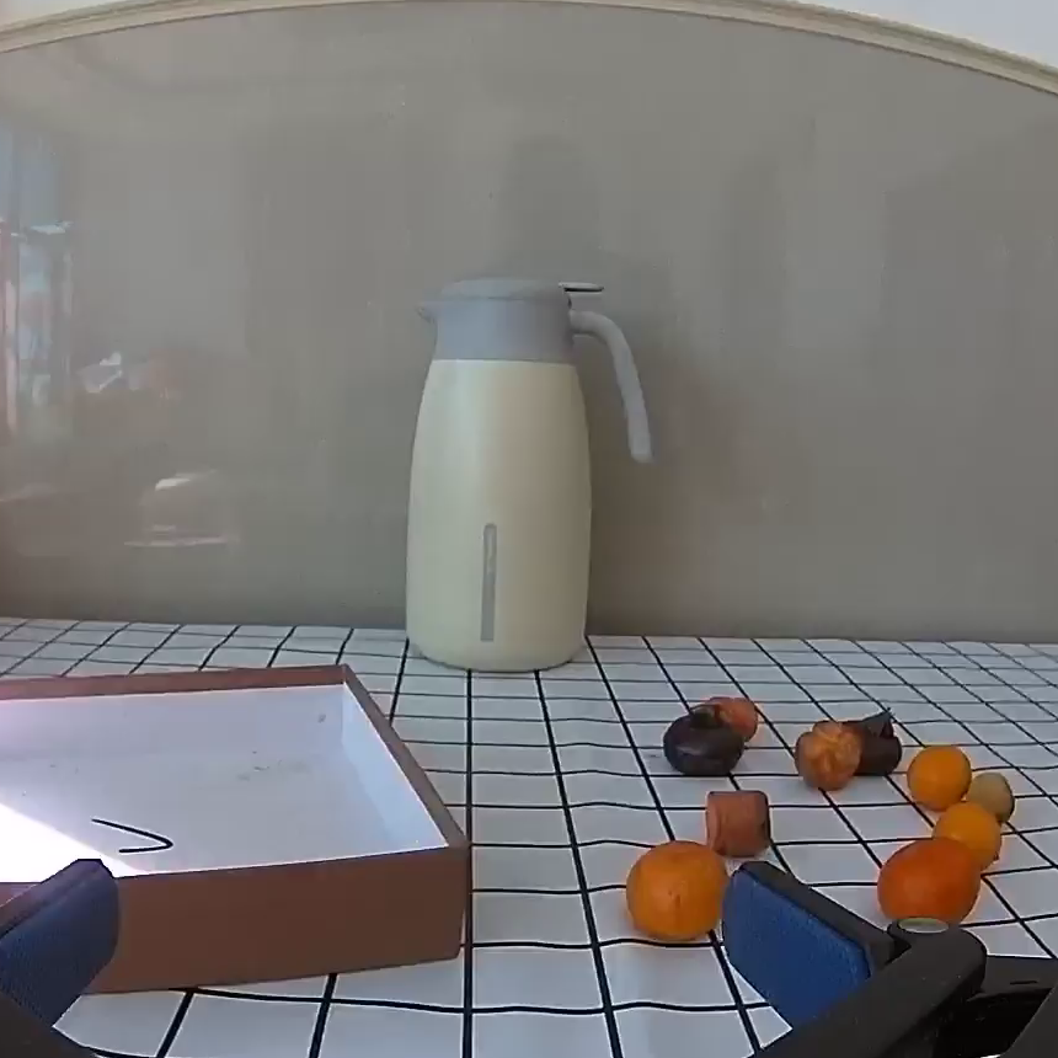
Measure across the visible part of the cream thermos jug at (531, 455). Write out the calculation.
Physical span ≈ 27.4 cm
Edges: (515, 671), (545, 280)
Span in the image = √((545 - 515)² + (671 - 280)²) = 392 px
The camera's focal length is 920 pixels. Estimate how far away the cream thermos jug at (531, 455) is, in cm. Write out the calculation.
Distance = focal length · physical span / span in the image = 920 · 27.4 / 392 = 64.3 cm
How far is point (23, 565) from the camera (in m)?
0.795
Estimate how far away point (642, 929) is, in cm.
33.1
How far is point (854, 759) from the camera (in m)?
0.453
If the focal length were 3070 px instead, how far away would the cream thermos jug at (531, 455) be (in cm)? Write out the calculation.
Distance = focal length · physical span / span in the image = 3070 · 27.4 / 392 = 214.6 cm
